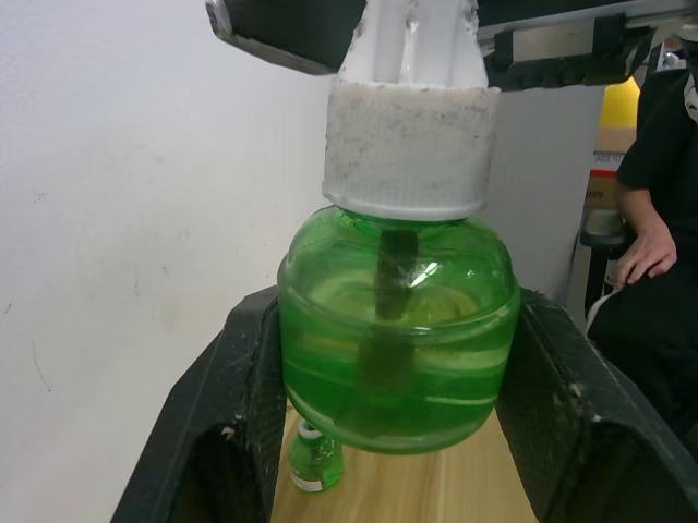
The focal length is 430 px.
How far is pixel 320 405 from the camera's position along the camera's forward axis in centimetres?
7.3

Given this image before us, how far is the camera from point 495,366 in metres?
0.070

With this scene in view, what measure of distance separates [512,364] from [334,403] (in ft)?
0.106

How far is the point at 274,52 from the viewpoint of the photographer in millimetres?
84

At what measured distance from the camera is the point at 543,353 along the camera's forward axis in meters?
0.067

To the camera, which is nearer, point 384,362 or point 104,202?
point 384,362

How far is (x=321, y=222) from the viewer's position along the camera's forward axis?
7.3 centimetres

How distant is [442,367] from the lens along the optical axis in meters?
0.066

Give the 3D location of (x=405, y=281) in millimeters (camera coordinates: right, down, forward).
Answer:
(8, 4, 65)

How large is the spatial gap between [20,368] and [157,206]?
0.152m

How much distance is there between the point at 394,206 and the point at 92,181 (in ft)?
0.980

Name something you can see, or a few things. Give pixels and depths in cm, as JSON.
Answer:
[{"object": "green bottle", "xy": [397, 328], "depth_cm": 6.4}]

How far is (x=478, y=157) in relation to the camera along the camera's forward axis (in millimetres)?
62

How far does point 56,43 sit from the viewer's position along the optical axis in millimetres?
262

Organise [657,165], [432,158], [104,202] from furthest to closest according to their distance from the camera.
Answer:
1. [657,165]
2. [104,202]
3. [432,158]

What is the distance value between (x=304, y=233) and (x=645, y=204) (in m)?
0.994

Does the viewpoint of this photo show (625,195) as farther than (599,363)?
Yes

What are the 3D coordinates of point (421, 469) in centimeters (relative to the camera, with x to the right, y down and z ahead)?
(5.9, 17.5, 35.2)
